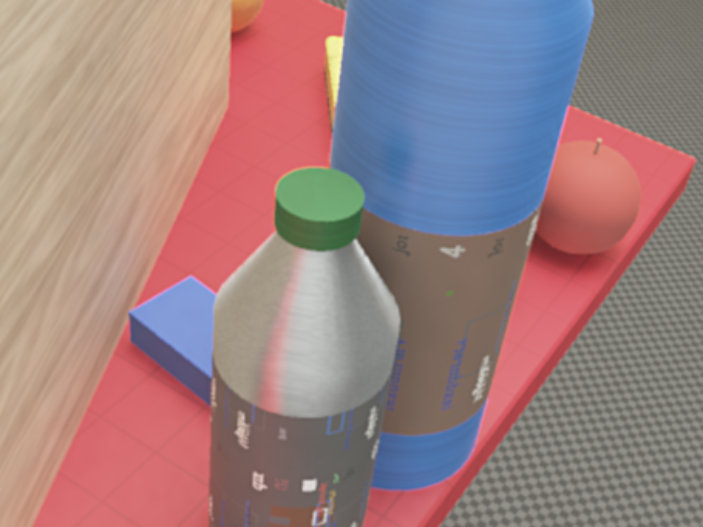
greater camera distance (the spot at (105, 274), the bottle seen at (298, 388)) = the spot at (105, 274)
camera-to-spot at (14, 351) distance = 39.6 centimetres
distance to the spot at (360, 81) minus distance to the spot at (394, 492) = -12.1 centimetres
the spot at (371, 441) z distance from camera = 40.7 centimetres
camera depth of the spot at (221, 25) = 65.1 centimetres
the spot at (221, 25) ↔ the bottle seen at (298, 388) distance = 35.0 centimetres
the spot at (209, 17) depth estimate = 61.3 centimetres
